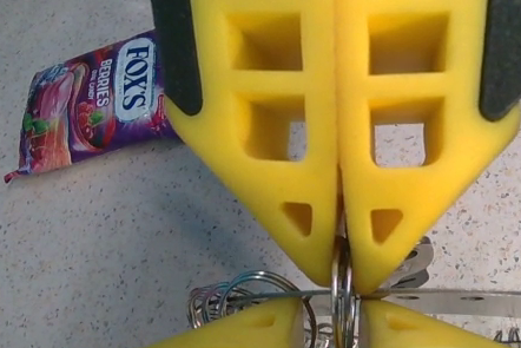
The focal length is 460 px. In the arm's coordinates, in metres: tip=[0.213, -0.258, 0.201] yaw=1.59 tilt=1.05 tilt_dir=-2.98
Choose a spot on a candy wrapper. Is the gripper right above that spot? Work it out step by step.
Candy wrapper: pixel (97, 103)
Going straight down, the gripper lands at: (330, 323)
Error right in the picture ≈ -0.241 m
Error up in the picture ≈ 0.220 m
Picture right, in the arm's axes = (cos(yaw), sin(yaw)) = (cos(1.59), sin(1.59)) = (-0.019, 1.000)
Picture up, in the arm's axes = (-sin(yaw), cos(yaw)) = (-1.000, -0.019)
Move = error right × picture right + error up × picture up = -0.241 × (-0.019, 1.000) + 0.220 × (-1.000, -0.019) = (-0.215, -0.245) m
Target = tip + move = (0.213, -0.258) + (-0.215, -0.245) = (-0.002, -0.503) m
Length of the move = √((-0.215)² + (-0.245)²) = 0.326 m
Lined up (within 0.02 m)? 0.326 ≥ 0.02, so no
